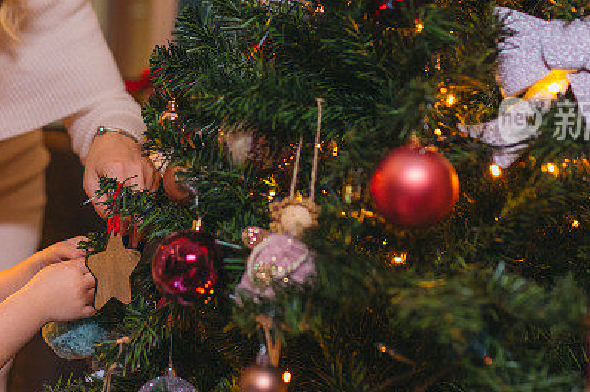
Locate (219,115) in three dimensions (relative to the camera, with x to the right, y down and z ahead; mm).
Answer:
(-67, -72, 806)

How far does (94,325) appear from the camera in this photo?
0.97 meters

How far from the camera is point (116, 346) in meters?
0.90

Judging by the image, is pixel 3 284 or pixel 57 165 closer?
pixel 3 284

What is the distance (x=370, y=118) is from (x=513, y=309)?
234 millimetres

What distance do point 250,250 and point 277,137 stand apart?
0.39ft

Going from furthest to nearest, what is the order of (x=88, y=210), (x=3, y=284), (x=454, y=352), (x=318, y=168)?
(x=88, y=210), (x=3, y=284), (x=318, y=168), (x=454, y=352)

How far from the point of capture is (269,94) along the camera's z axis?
0.79 m

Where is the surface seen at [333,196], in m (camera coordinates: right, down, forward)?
(0.03, 0.00, 0.75)

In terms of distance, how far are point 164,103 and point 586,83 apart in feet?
1.32

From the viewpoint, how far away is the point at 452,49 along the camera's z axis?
2.61ft

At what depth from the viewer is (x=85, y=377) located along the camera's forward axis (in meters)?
0.96

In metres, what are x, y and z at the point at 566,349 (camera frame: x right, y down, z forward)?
(0.24, 0.14, 0.86)

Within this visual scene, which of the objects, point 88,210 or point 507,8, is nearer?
point 507,8

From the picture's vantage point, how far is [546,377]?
673mm

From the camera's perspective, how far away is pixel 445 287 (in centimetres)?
65

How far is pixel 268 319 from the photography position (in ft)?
2.38

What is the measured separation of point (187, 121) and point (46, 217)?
769 millimetres

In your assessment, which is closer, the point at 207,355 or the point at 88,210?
the point at 207,355

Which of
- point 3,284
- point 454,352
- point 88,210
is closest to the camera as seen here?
point 454,352

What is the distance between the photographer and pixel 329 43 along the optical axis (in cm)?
80

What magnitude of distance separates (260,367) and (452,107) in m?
0.28

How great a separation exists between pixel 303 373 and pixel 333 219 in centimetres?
25
